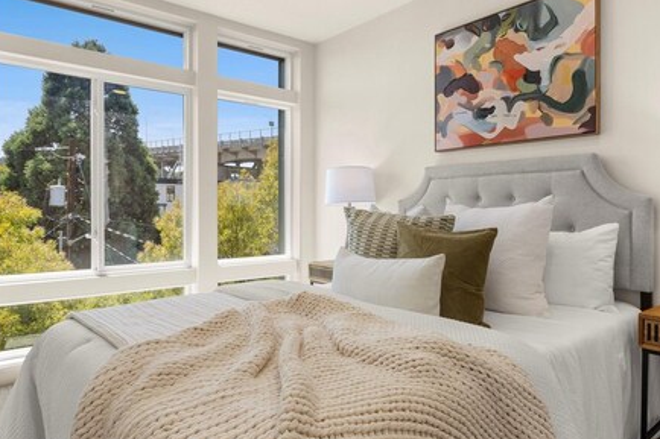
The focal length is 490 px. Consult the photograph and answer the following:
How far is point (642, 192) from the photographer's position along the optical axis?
2230 millimetres

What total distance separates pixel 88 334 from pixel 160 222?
2.19 metres

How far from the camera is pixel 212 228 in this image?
400cm

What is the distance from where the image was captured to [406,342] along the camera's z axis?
1325mm

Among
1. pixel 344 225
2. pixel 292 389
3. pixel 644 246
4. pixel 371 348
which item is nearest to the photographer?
pixel 292 389

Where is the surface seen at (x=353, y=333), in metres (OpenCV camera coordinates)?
(0.07, 0.34, 1.48)

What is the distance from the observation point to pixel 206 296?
7.65 ft

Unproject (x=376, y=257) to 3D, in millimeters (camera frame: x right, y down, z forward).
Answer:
(231, 182, 2378)

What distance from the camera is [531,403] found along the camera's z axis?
128 centimetres

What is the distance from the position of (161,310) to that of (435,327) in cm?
111

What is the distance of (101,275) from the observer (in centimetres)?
360

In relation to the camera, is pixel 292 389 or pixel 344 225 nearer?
pixel 292 389

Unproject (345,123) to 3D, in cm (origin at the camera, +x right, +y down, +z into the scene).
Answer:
(15, -82, 415)

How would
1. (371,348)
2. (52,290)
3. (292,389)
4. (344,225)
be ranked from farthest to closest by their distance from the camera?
(344,225), (52,290), (371,348), (292,389)

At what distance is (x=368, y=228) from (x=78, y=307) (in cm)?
231

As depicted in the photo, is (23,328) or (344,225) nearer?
(23,328)

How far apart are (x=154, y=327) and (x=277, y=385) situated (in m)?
0.77

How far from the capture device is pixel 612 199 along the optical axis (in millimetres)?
2273

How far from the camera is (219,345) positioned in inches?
56.0

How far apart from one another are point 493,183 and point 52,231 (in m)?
2.90

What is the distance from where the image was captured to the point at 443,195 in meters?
3.11

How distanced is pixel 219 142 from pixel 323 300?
8.50 ft
